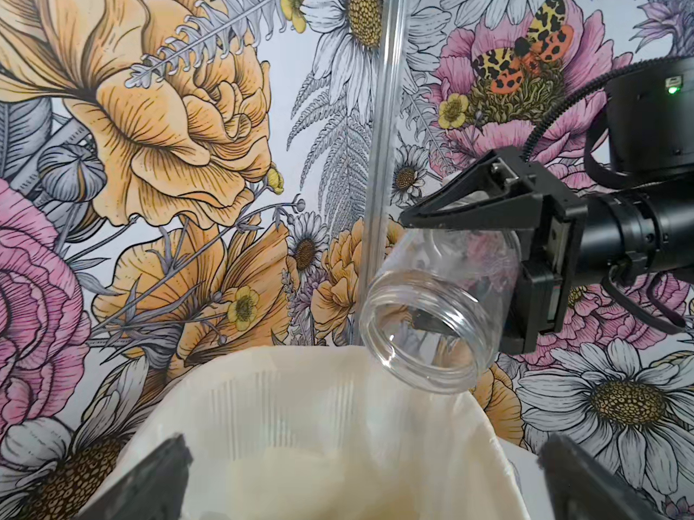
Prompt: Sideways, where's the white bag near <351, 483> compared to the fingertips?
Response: left: 0.020 m

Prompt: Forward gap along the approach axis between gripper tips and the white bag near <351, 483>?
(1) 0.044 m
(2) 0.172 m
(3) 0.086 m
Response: (2) 0.172 m

